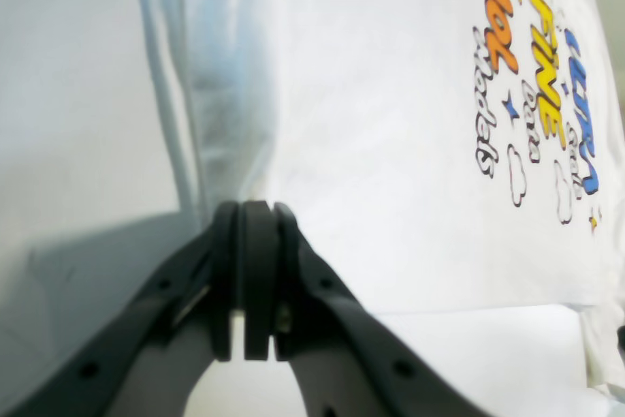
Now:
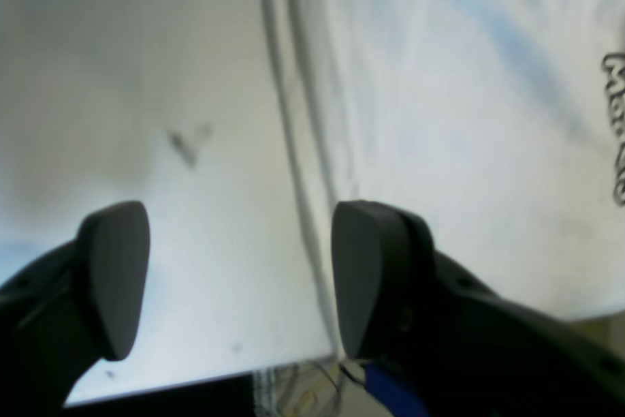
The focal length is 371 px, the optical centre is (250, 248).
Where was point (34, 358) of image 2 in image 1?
on the gripper
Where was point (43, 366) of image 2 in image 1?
on the gripper
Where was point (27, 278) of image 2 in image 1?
on the gripper
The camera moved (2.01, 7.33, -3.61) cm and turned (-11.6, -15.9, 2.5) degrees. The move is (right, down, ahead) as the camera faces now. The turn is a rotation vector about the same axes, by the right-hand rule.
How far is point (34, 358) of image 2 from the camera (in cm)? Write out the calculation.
In image 1: it moves with the camera, so can't triangulate
Depth by eye ≈ 7.1 cm
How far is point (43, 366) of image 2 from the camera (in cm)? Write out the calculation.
In image 1: it moves with the camera, so can't triangulate
Depth by eye ≈ 7.3 cm
